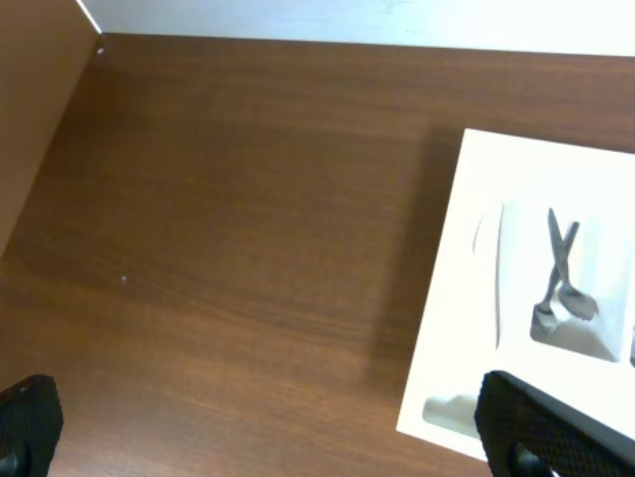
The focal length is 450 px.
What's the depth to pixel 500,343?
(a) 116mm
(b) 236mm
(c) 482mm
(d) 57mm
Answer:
(c) 482mm
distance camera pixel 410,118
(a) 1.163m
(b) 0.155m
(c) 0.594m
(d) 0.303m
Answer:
(c) 0.594m
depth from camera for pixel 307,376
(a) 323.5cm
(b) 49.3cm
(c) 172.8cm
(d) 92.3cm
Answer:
(b) 49.3cm
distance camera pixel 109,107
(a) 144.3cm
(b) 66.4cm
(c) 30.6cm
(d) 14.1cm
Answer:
(b) 66.4cm
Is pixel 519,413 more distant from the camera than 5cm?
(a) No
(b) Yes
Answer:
(b) Yes
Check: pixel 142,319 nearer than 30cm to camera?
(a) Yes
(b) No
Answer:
(b) No
